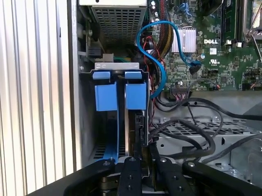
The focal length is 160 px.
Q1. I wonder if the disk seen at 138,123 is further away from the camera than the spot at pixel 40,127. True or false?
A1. False.

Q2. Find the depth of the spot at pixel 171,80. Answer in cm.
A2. 30.2 cm.

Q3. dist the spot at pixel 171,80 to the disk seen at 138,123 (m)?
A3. 0.159 m.

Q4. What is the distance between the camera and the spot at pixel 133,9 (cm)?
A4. 15.4 cm.

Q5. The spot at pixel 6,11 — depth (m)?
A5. 0.293 m.

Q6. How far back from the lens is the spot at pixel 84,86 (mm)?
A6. 167 mm.

